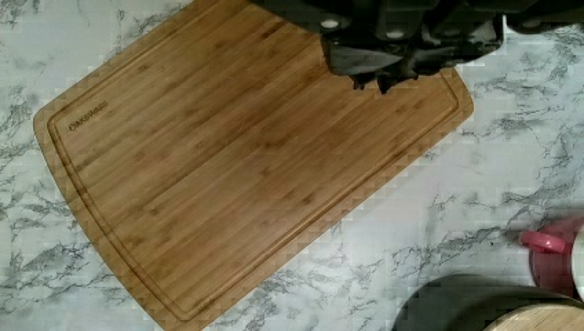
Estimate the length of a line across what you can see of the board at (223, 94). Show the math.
True size ≈ 29.0 cm
Edges: (166, 22), (327, 227)
Size in pixels = √((327 - 166)² + (227 - 22)²) = 261 px
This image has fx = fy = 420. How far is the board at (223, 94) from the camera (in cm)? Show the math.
Distance = focal length · true size / size in pixels = 420 · 29.0 / 261 = 46.7 cm
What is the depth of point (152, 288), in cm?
43.2
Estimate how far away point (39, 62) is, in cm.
48.0
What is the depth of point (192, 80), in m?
0.47
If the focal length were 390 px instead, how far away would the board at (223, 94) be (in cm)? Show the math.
Distance = focal length · true size / size in pixels = 390 · 29.0 / 261 = 43.3 cm
